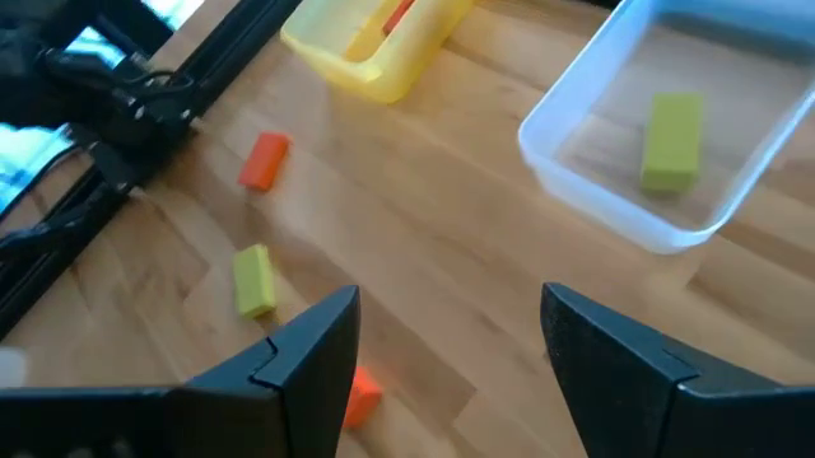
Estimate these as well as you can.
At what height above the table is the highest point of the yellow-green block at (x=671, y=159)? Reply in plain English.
Its top is 3.2 cm up.
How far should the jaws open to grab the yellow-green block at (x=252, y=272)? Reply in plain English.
3.3 cm wide.
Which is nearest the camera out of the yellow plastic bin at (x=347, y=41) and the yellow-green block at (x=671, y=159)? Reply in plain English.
The yellow-green block is nearer.
